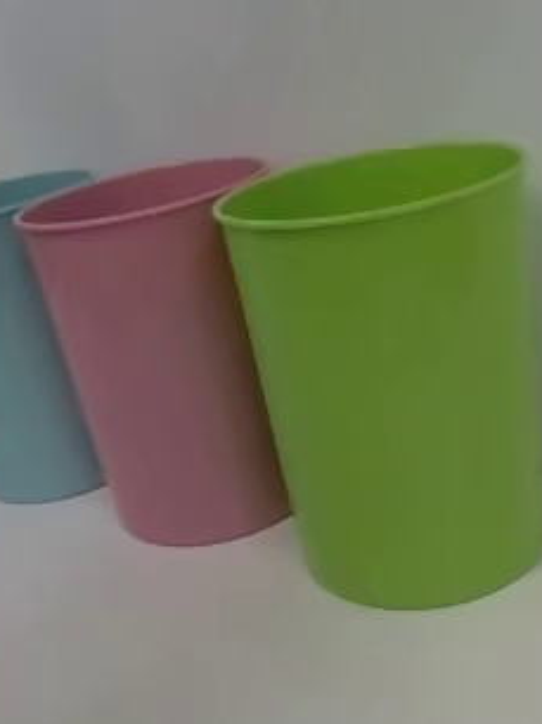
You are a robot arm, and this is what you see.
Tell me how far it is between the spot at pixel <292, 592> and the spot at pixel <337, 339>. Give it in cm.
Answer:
17.7 cm.
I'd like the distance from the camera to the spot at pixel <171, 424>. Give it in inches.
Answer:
22.9 in.
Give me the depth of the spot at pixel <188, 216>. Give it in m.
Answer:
0.525 m.
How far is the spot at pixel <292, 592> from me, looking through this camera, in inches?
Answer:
21.6 in.
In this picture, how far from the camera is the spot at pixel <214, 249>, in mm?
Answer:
536 mm.
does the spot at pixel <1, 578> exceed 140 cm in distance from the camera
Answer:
Nope.
